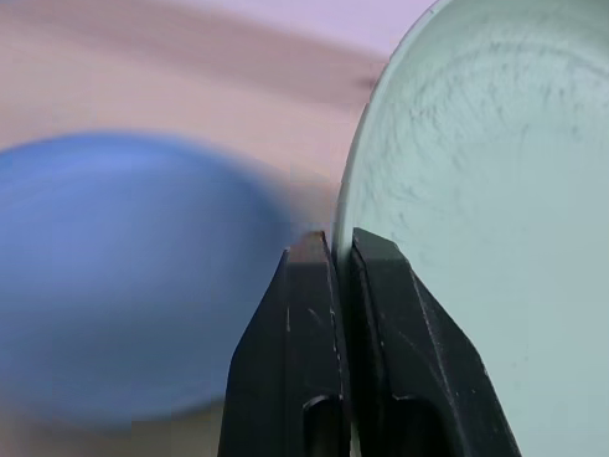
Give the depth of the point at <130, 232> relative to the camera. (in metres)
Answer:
It's about 0.26 metres away.
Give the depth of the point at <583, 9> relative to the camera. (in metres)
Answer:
It's about 0.15 metres away.
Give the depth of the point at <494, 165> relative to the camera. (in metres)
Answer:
It's about 0.14 metres away.
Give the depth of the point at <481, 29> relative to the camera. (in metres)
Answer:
It's about 0.13 metres away.
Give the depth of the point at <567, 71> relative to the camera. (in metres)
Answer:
It's about 0.15 metres away.
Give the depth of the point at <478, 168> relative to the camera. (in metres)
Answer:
It's about 0.14 metres away.
